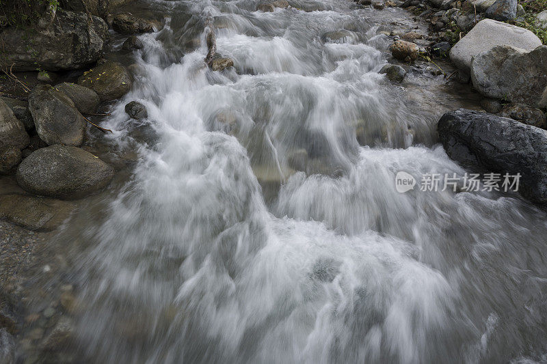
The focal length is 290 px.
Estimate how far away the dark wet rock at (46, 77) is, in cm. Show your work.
Edges: (37, 74), (57, 79)
True span ≈ 38.0 cm
Span in pixels = √((57 - 37)² + (79 - 74)²) = 21 px
Distance = focal length × true span / span in pixels = 290 × 38.0 / 21 = 524.8 cm
